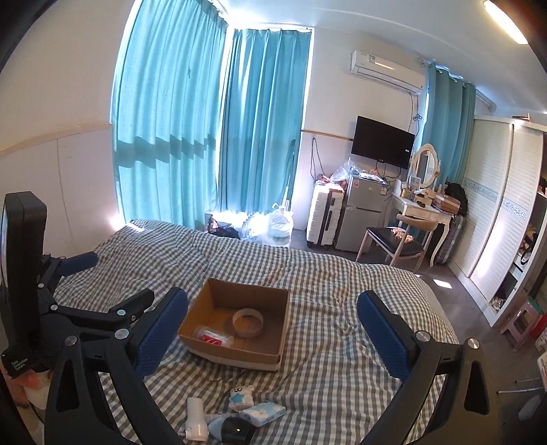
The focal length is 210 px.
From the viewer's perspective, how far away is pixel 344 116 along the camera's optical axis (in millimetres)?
1998

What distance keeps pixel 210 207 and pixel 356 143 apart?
1.85 metres

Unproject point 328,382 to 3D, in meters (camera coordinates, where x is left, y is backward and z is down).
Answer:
(-0.118, -0.358, 0.327)

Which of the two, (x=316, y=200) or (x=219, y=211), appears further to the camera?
(x=219, y=211)

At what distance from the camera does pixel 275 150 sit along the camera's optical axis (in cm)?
236.5

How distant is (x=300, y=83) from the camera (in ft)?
6.47

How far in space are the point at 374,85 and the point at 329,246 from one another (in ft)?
6.44

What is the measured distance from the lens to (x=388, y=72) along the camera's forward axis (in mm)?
1552

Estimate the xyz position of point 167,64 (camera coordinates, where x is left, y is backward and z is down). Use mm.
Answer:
(735, -982, -1144)

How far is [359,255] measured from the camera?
6.216 feet

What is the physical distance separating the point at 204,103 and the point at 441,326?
2330mm

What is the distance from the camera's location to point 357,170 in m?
2.04

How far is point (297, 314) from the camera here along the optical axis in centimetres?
58.5

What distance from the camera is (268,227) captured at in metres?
1.98

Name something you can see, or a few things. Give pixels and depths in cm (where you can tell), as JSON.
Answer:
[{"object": "small blue-and-white tissue pack", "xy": [263, 412]}, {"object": "pale cardboard tape ring", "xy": [248, 322]}, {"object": "dark rounded gadget", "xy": [236, 430]}, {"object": "blue star", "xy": [241, 397], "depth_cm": 32.1}, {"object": "white cylinder", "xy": [196, 419]}, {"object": "open brown cardboard box", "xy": [273, 346], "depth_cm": 48.1}]

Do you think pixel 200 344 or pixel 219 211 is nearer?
pixel 200 344

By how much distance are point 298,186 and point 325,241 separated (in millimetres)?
726
